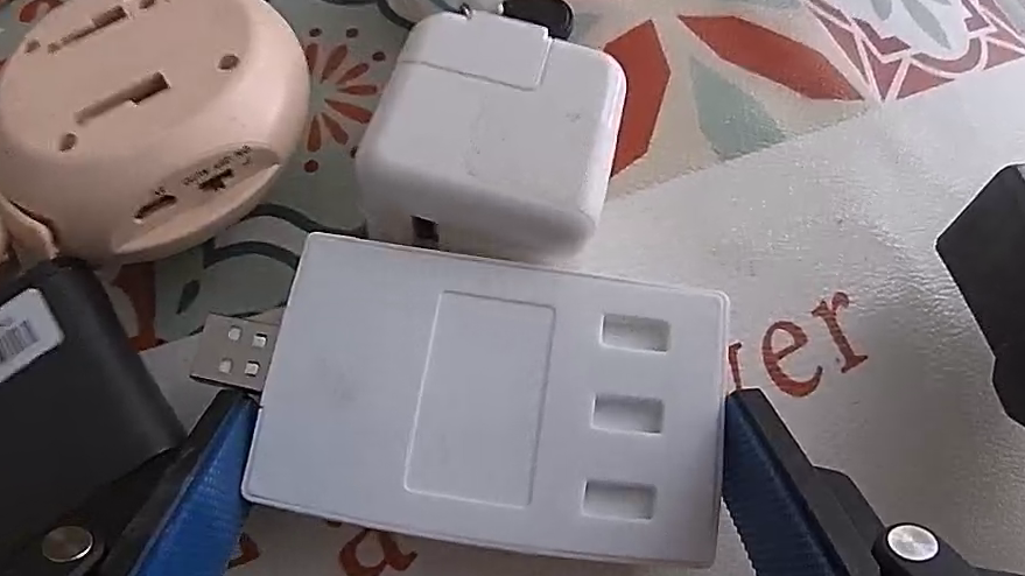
Question: A tray lid slides in from the camera's right side. Which is hidden first: the black adapter or the white cube charger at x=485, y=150?
Answer: the white cube charger

Question: Would pulling the white cube charger toward the black adapter mean dragging it to the left in the image?
Answer: yes

Question: Measuring distance in pixels from the image's bottom edge, which of the black adapter or the white cube charger is farther?
Answer: the white cube charger

Question: If fog creeps into the image from the top edge, which of the white cube charger or the black adapter is swallowed first?
Answer: the white cube charger

